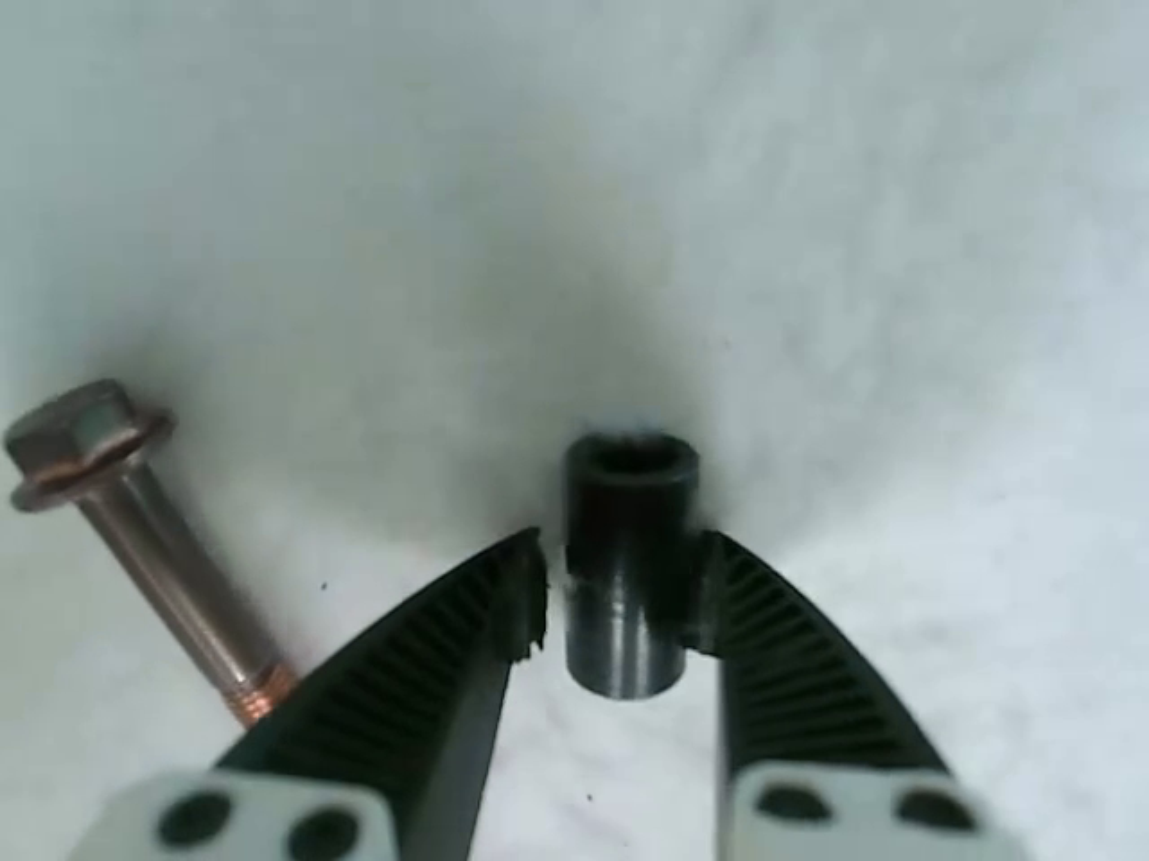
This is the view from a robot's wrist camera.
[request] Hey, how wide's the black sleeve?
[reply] 0.6in
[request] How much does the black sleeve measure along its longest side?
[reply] 1.5in
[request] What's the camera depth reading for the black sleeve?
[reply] 4.3in
